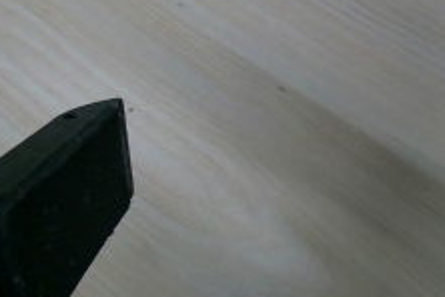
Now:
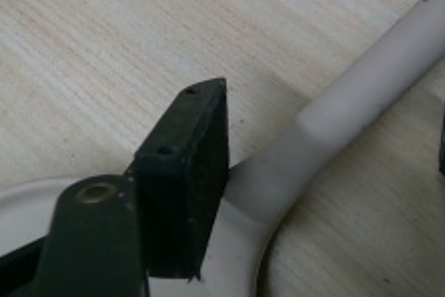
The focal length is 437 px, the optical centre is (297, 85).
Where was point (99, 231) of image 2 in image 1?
on the gripper
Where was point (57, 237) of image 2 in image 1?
on the gripper
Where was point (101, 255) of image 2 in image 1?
on the gripper
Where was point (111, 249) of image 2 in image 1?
on the gripper
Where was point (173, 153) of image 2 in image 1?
on the gripper
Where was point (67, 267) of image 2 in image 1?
on the gripper
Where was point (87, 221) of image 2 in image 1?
on the gripper
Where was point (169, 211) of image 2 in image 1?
on the gripper
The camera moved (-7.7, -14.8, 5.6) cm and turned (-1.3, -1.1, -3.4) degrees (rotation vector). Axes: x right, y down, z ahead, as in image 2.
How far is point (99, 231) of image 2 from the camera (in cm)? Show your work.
Same point in image 1: it moves with the camera, so can't triangulate
Depth by eye ≈ 5.7 cm
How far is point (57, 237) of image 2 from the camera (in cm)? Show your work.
Same point in image 1: it moves with the camera, so can't triangulate
Depth by eye ≈ 5.6 cm
